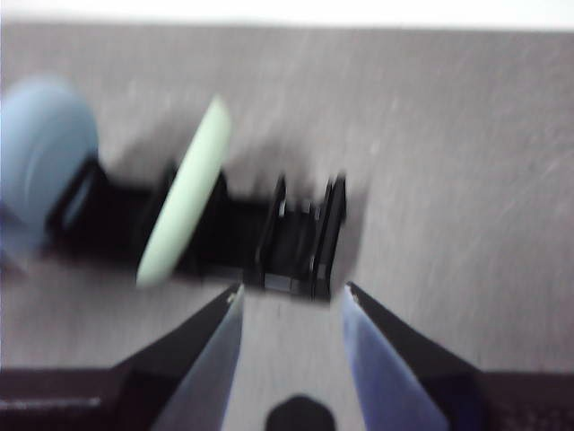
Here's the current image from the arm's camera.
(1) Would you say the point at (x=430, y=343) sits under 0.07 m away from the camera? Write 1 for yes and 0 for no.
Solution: 0
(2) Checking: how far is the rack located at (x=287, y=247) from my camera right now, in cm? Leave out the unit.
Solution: 46
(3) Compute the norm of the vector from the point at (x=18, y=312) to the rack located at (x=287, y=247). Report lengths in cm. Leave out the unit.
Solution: 31
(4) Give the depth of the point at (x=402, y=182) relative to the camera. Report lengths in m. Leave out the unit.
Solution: 0.50
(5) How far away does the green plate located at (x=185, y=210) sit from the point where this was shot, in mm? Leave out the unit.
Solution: 320
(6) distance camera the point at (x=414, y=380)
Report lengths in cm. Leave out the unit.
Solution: 8
